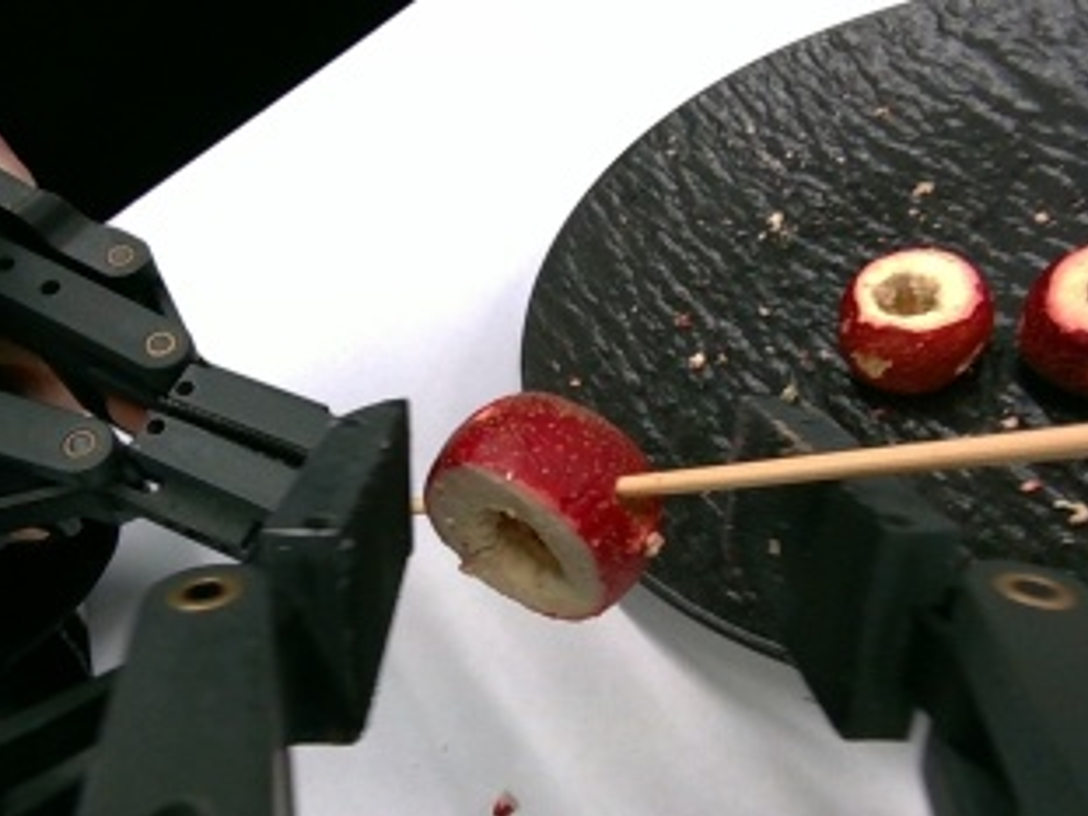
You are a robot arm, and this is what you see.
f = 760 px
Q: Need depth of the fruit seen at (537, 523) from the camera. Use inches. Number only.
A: 3.5
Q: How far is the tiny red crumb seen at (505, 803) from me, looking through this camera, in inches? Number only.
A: 6.3
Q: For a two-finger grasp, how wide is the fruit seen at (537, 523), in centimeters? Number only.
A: 2.8
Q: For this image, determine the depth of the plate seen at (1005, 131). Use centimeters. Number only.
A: 19.9
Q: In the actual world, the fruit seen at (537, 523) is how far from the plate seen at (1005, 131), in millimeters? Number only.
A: 189
